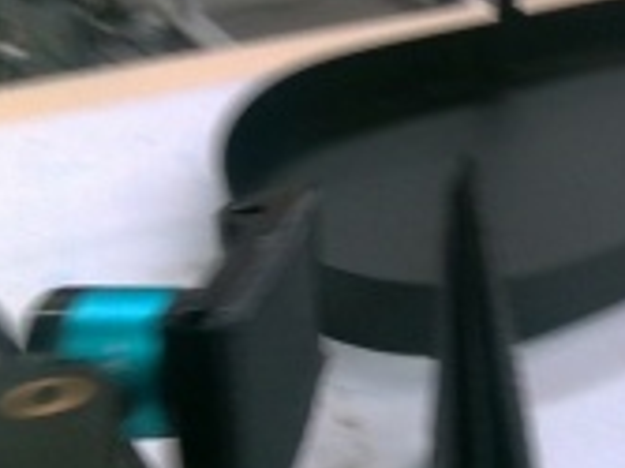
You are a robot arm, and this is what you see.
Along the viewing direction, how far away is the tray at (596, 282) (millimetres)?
243 millimetres
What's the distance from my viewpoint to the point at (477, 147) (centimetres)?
33.6 centimetres
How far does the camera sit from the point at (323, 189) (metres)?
0.318 metres
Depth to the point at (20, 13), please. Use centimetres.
156.8 centimetres
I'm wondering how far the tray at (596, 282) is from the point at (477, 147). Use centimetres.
10.9 centimetres
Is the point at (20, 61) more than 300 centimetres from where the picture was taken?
No
